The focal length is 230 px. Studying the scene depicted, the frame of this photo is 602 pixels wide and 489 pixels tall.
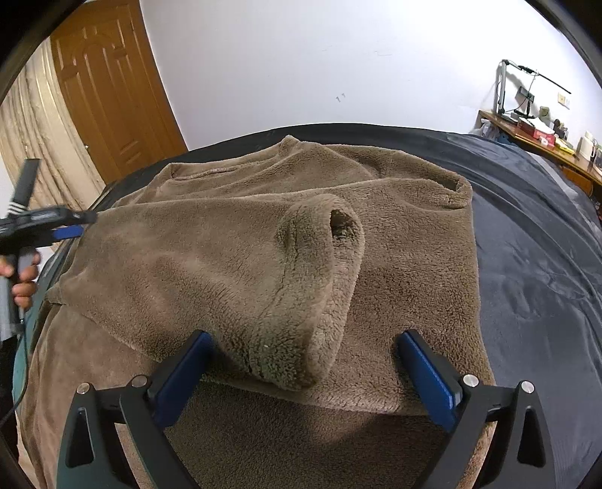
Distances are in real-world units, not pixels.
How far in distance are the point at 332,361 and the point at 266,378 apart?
0.093 feet

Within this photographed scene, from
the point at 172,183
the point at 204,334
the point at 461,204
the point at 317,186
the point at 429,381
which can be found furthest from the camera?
the point at 172,183

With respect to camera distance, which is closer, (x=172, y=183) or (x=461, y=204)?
(x=461, y=204)

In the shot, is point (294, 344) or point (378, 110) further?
point (378, 110)

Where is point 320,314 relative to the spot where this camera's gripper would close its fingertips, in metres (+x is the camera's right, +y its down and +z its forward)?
(0.005, -0.016, -0.036)

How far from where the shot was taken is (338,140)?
0.942 feet

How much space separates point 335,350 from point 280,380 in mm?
26

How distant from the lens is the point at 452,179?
0.499 feet

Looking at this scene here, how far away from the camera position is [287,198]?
150 millimetres

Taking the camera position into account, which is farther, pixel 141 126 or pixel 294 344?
pixel 141 126

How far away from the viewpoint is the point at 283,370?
8.4 centimetres

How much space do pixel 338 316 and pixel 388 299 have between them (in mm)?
29

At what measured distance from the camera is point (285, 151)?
0.240 meters

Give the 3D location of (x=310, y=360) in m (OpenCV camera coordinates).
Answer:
(0.002, 0.037, 0.083)

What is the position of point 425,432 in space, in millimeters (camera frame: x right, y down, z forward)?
(55, 76, 74)

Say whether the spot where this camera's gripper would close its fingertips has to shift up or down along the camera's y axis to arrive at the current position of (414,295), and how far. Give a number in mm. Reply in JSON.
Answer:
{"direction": "up", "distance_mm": 21}

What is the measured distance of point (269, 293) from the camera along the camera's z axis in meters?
0.106

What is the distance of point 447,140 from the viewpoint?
262mm

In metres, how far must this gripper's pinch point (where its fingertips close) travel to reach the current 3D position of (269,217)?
0.071

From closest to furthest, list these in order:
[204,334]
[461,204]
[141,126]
[204,334] < [461,204] < [141,126]

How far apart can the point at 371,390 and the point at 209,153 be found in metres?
0.426

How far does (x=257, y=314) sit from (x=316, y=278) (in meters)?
0.031

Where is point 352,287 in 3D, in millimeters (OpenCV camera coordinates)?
(22, 11, 107)

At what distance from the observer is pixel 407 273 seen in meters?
0.113

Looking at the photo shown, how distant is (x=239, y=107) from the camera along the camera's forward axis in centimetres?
117.4

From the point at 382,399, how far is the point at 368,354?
22 mm

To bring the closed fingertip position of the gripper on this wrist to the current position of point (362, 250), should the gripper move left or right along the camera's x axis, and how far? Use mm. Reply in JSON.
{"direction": "right", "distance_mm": 29}
